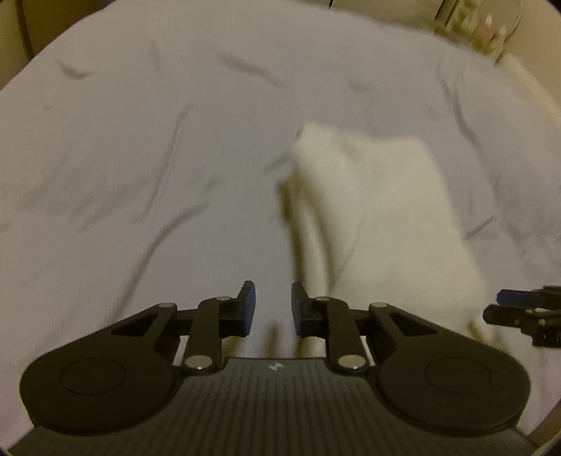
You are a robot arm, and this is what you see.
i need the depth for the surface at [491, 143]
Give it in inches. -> About 18.4 in
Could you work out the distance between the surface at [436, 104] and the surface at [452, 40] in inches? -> About 57.7 in
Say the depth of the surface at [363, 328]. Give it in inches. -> About 3.6 in
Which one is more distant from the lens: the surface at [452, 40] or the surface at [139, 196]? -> The surface at [452, 40]
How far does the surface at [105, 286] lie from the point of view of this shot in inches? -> About 8.0 in
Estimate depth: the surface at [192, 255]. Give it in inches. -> About 9.4 in
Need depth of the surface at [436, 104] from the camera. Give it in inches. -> About 19.5 in
